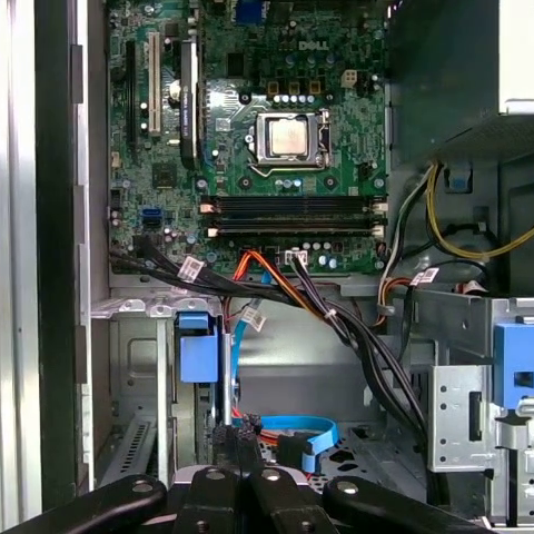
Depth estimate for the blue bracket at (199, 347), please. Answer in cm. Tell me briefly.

In camera coordinates, the blue bracket at (199, 347) has a depth of 25.0 cm.

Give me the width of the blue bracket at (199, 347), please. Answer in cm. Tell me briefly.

The real-world width of the blue bracket at (199, 347) is close to 2.2 cm.

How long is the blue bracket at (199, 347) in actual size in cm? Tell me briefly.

Physically, the blue bracket at (199, 347) is about 4.0 cm in length.

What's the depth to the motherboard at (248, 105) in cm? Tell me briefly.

The camera sees the motherboard at (248, 105) at a depth of 38.5 cm.

